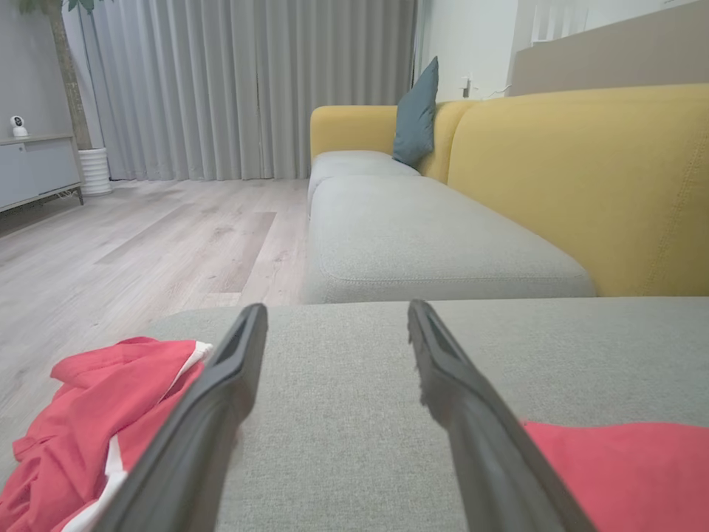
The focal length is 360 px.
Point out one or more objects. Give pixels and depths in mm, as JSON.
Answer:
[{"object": "yellow backrest", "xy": [637, 184], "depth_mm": 681}]

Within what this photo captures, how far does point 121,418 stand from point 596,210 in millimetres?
892

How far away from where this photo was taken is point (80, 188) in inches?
103.89

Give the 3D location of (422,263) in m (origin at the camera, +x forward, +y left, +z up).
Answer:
(0.705, -0.130, 0.004)

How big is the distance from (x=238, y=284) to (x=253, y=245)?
458 mm

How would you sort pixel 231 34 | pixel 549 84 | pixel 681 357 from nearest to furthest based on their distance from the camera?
pixel 681 357
pixel 549 84
pixel 231 34

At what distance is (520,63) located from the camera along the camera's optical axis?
5.571 ft

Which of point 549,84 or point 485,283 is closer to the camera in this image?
point 485,283

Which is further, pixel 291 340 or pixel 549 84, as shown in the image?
pixel 549 84

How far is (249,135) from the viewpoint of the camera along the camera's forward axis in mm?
3625

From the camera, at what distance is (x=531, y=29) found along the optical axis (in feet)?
5.573

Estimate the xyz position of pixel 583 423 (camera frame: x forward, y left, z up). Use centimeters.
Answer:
(29.0, -18.5, -12.7)

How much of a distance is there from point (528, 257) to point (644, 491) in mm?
584

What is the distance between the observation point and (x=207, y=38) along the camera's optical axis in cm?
327.9

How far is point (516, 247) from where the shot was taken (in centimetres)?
77.2

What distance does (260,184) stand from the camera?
3.432m

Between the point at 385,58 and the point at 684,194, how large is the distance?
3.452 m

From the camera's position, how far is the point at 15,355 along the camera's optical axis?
95.2 centimetres
